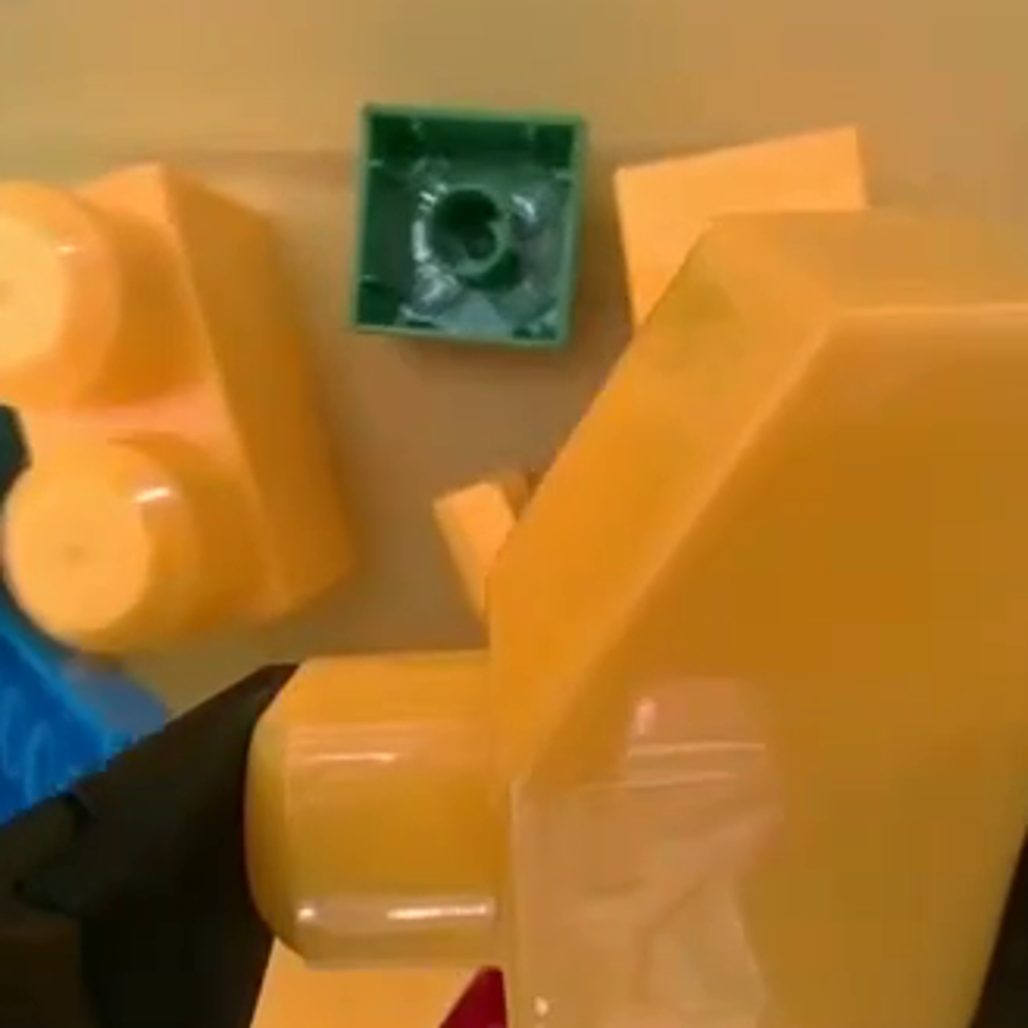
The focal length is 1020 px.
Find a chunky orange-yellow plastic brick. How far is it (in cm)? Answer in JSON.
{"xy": [110, 304], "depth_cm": 12.1}
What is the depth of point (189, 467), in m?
0.129
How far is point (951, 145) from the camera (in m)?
0.154
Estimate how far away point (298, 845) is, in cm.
8.0
